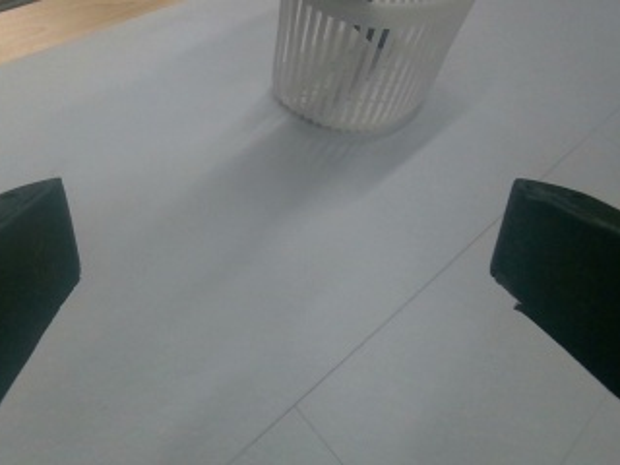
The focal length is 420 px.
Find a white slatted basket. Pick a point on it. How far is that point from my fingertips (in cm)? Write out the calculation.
Where the fingertips would meet: pixel (276, 214), depth ≈ 10.8 cm
White slatted basket: pixel (361, 51), depth ≈ 22.6 cm
Forward = object depth − fingertip depth = 22.6 − 10.8 = 11.8 cm
Right of the fingertips ≈ 5.1 cm
Down from the fingertips ≈ -9.3 cm
Straight-line distance = √(forward² + right² + down²) = √(11.8² + 5.1² + (-9.3)²) = 15.9 cm
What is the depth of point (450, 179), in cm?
27.0
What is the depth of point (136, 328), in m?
0.200
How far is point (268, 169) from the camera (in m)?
0.262
